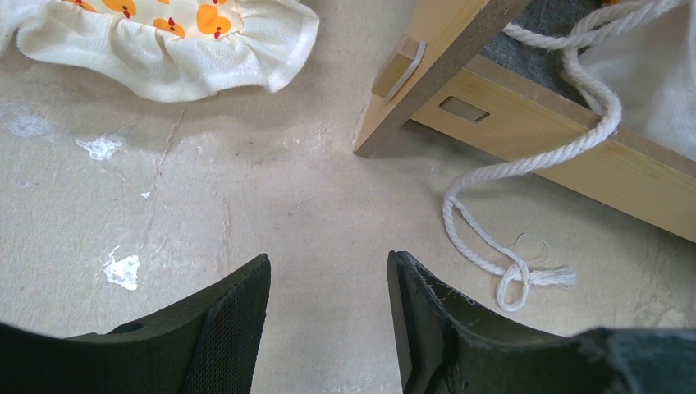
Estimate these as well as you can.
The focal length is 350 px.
Operator: Estimate the camera's range to the surface at (212, 38). (in centimeters) Answer in JSON.
Robot: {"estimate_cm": 16.6}
Operator: How long would a straight line from the surface at (246, 124) to the surface at (130, 135) be, in centimeters? Answer in JSON.
Robot: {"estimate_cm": 6.3}
Operator: How much distance lies between the surface at (489, 56) and the surface at (436, 331), point to point, in centimeters? Answer in JSON.
Robot: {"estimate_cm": 13.3}
Operator: What's the range from the camera to the surface at (246, 124), in centimeters? Answer in JSON.
Robot: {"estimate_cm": 21.1}
Operator: How far into the scene is the surface at (462, 218), counting from the camera, in centimeters? Answer in JSON.
Robot: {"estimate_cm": 23.8}
Operator: How big is the depth gap between the surface at (229, 165) and the surface at (489, 56), in centimeters? Answer in JSON.
Robot: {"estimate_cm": 4.3}
